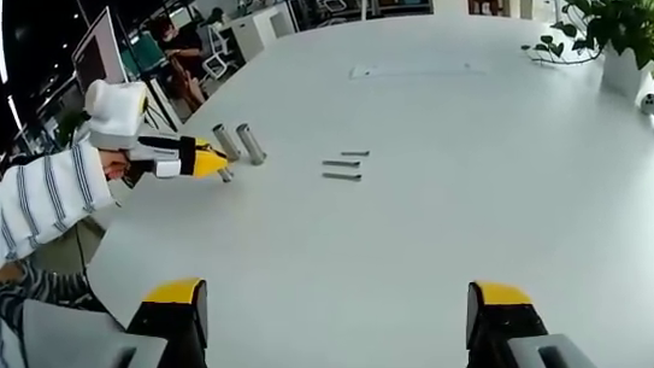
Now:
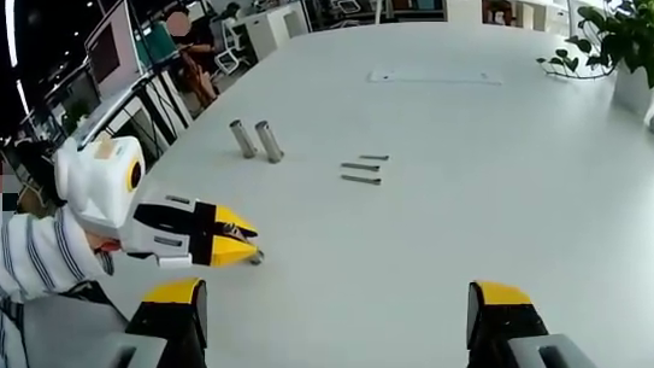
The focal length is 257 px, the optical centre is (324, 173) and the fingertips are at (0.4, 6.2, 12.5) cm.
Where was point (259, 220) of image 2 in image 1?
[244, 224]
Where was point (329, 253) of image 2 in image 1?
[313, 253]
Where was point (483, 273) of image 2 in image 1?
[475, 268]
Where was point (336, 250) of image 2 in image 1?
[320, 249]
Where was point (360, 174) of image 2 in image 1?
[341, 171]
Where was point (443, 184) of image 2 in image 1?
[426, 176]
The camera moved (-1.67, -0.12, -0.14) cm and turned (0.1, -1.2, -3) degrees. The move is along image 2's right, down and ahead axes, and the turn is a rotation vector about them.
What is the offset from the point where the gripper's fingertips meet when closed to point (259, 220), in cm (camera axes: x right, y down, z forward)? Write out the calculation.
Same point in image 1: (244, 224)
Lens distortion: too large to triangulate
Depth: about 30.9 cm
Right of the camera: about -8.1 cm
Down from the camera: about 5.8 cm
Offset = (right, down, depth) - fingertips = (-8.1, 5.8, 30.9) - (0.4, 6.2, 12.5) = (-8.5, -0.4, 18.4) cm
Between the fingers? no
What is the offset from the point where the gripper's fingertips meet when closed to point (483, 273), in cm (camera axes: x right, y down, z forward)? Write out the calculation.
Same point in image 1: (475, 268)
Lens distortion: too large to triangulate
Depth: about 19.2 cm
Right of the camera: about 14.7 cm
Down from the camera: about 9.2 cm
Offset = (right, down, depth) - fingertips = (14.7, 9.2, 19.2) - (0.4, 6.2, 12.5) = (14.3, 3.0, 6.7) cm
Between the fingers? no
